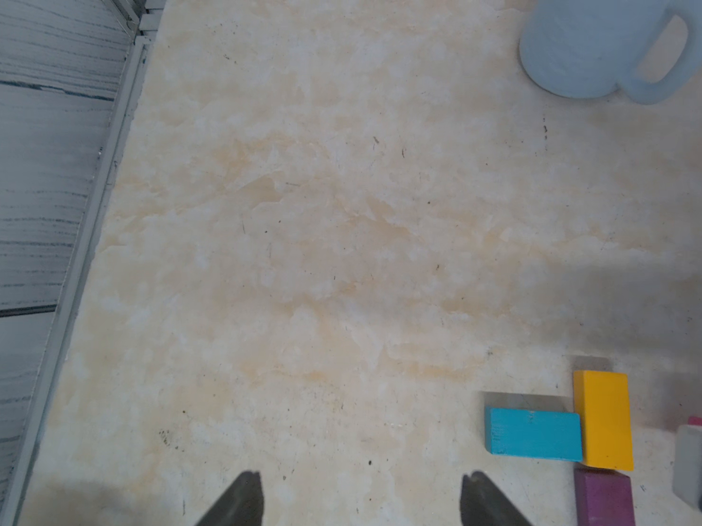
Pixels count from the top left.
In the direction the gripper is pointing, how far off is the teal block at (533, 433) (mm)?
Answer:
93
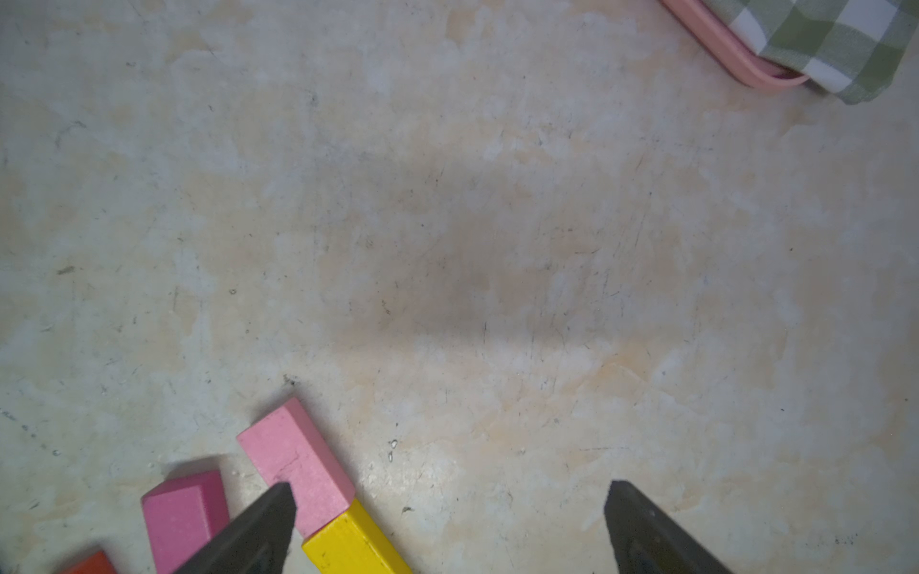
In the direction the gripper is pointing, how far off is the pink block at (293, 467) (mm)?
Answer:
44
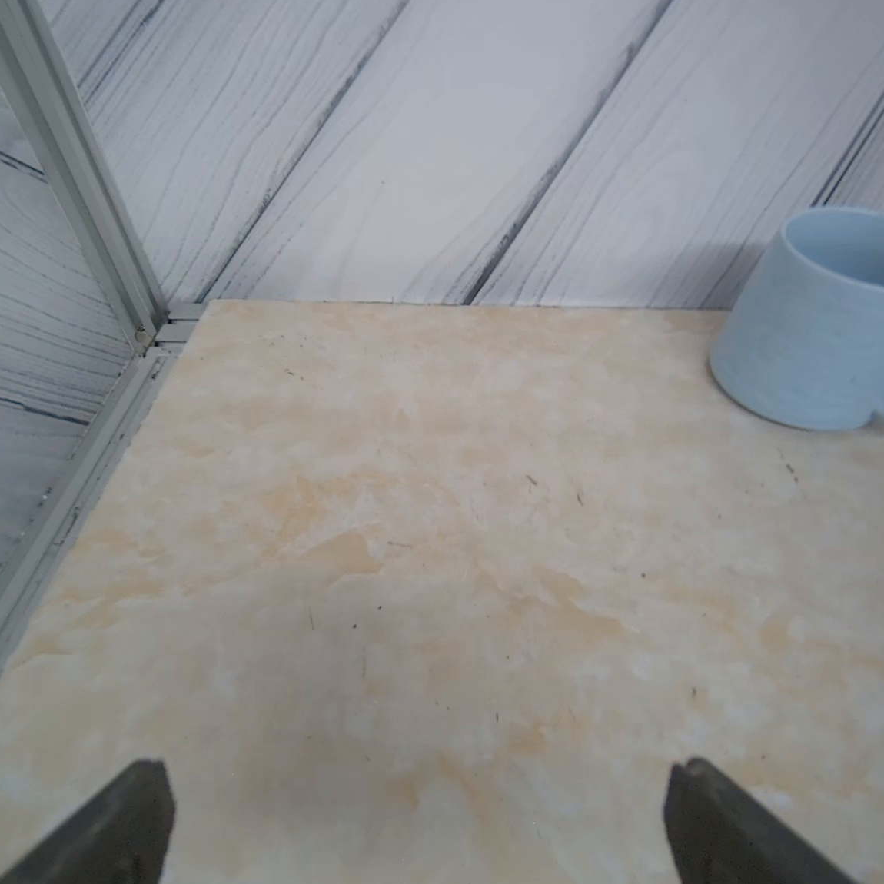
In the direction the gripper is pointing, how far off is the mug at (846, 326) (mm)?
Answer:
210
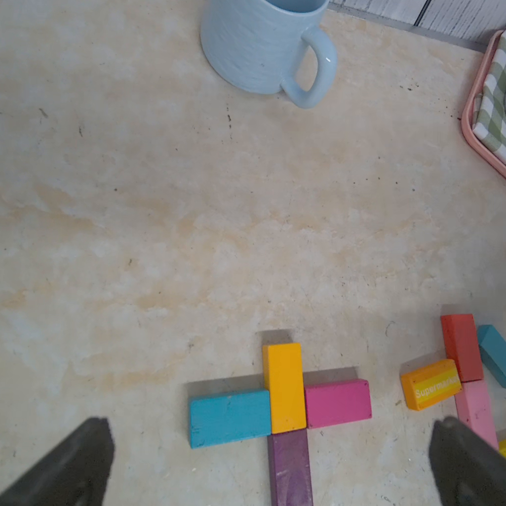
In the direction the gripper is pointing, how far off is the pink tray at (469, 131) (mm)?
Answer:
356
